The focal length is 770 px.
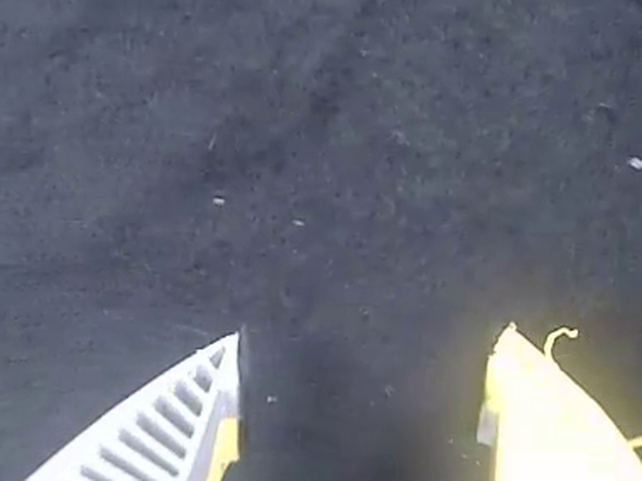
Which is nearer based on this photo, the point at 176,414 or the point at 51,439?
the point at 176,414

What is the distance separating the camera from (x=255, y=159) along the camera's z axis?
0.145 metres

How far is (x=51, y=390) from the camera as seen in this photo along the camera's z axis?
0.141 m

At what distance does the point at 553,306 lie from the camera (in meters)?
0.149

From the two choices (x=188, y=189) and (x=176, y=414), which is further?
(x=188, y=189)

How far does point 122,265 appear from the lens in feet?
0.468

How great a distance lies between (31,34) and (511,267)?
9.9 centimetres

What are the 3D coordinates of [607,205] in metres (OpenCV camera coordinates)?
(0.056, -0.007, 0.150)

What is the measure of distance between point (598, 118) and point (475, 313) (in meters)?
0.045

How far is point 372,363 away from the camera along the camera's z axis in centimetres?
14.7

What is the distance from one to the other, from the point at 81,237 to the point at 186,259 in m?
0.019

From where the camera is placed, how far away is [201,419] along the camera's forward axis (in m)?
0.105

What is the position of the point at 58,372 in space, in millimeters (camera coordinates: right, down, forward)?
(-48, 24, 141)

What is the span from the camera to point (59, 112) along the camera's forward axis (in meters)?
0.142

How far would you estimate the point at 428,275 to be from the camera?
0.147 m

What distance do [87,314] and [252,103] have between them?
5.0cm

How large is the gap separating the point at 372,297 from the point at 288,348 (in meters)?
0.019

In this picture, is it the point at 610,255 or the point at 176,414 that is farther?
the point at 610,255

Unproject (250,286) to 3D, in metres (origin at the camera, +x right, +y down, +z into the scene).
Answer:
(-0.013, 0.009, 0.145)

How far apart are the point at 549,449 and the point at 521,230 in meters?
0.060

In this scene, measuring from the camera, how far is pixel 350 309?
5.76 inches
